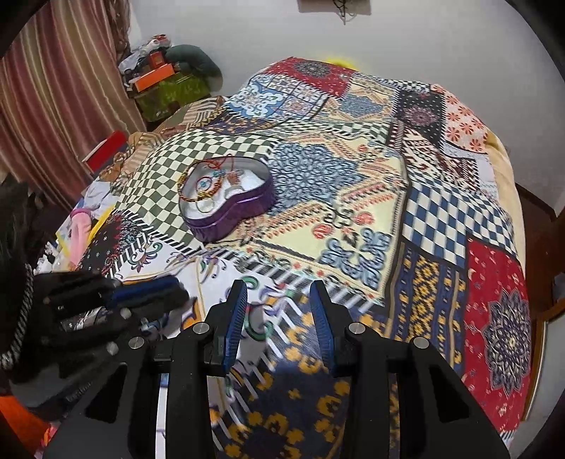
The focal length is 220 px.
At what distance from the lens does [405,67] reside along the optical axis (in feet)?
2.593

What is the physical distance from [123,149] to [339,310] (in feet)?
4.137

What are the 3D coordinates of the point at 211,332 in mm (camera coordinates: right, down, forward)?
(-25, 39, 77)

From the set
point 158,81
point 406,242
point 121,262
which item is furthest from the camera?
point 158,81

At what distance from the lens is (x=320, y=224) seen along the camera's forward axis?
0.172 metres

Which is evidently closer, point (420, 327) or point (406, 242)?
point (420, 327)

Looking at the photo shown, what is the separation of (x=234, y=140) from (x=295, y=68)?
43.1 centimetres

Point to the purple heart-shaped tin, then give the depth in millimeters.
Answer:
(226, 198), 211 millimeters

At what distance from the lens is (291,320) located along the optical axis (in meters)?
0.132

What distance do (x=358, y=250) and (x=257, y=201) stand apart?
105 millimetres

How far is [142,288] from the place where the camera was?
0.125m

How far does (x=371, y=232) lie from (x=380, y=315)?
7.0 centimetres

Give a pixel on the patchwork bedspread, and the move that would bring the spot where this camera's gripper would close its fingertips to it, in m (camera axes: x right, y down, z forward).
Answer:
(357, 198), offset (0.071, -0.067, 0.053)

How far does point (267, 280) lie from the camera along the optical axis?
0.153m

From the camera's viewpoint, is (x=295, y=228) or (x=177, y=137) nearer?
(x=295, y=228)

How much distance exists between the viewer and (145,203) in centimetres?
24.8

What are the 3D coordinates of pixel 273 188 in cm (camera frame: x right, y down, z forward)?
(-0.2, -4.5, 21.4)

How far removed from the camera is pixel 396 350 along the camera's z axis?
6.5 centimetres

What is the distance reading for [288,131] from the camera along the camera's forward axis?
33.7 centimetres
